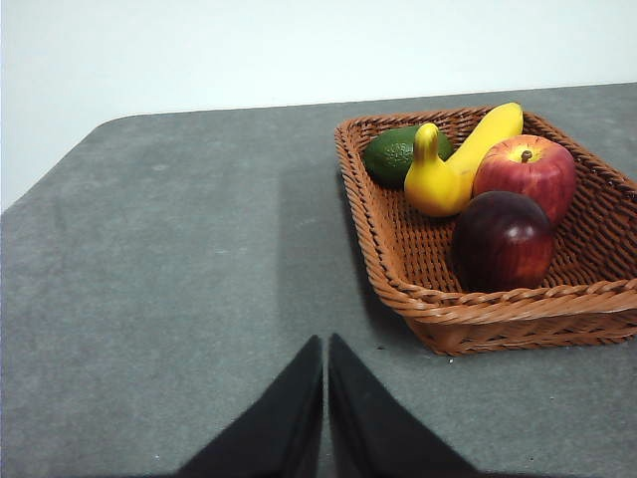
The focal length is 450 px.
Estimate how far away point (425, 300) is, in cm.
22.1
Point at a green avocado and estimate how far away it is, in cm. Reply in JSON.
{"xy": [397, 153], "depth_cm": 40.5}
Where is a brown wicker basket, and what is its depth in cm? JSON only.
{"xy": [498, 312], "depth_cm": 21.5}
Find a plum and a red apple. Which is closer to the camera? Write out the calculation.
Plum: at (505, 240), depth ≈ 26.3 cm
Red apple: at (527, 174), depth ≈ 31.1 cm
Comparison: 26.3 < 31.1
Closer to the camera: plum
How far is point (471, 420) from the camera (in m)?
0.234
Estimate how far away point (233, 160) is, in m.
0.532
